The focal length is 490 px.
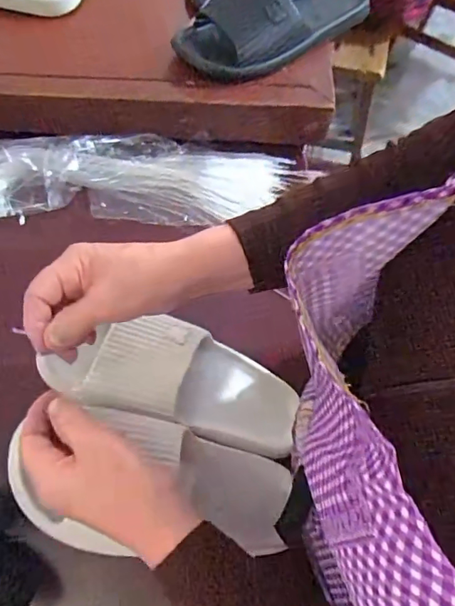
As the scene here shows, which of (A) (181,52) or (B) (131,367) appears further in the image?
(A) (181,52)

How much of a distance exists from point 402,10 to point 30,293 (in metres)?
1.24

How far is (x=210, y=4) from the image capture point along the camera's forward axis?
645 millimetres

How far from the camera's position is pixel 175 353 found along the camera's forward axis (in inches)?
17.00

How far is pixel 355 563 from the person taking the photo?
0.22 meters

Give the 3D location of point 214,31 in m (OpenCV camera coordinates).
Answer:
(-0.018, -0.340, 0.633)

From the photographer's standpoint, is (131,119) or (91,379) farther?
(131,119)

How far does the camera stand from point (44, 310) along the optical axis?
1.072ft

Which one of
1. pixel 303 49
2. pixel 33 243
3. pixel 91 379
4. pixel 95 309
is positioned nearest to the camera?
pixel 95 309

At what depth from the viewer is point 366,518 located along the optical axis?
207 mm

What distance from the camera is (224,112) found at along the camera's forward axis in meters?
0.63

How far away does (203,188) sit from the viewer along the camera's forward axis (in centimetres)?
63.9

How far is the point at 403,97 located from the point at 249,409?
5.881 ft

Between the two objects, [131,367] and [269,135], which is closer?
[131,367]

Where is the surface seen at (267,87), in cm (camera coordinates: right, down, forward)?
(4.8, -26.5, 62.7)

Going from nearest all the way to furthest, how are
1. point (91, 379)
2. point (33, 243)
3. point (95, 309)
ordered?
1. point (95, 309)
2. point (91, 379)
3. point (33, 243)

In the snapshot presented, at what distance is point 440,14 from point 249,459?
5.327ft

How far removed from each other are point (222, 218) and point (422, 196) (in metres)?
0.42

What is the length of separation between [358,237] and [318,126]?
17.72 inches

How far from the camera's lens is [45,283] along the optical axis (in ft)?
1.07

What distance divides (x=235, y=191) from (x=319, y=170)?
11.6 cm

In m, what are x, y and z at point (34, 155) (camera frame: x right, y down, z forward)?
(-0.234, -0.177, 0.584)

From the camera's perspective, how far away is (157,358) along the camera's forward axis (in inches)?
16.90
